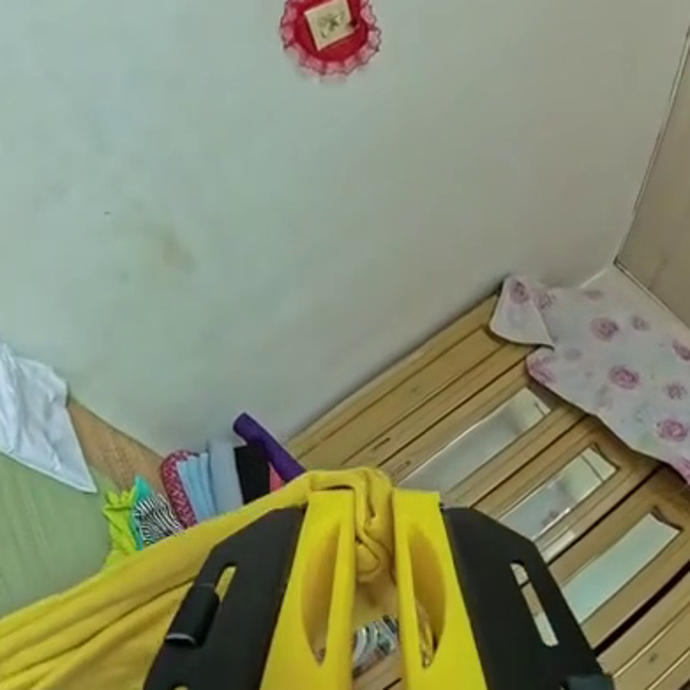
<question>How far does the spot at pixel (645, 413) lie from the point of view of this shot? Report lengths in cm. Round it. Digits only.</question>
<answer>218</answer>
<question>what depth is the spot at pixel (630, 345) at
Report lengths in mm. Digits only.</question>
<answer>2482</answer>
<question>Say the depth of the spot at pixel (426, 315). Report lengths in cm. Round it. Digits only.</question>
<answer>269</answer>
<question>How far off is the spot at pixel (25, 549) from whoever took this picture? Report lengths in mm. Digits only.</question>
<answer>815</answer>
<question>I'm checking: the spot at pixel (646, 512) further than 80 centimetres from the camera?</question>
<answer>Yes.</answer>
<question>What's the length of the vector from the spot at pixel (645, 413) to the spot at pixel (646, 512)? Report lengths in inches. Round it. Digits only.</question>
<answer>19</answer>
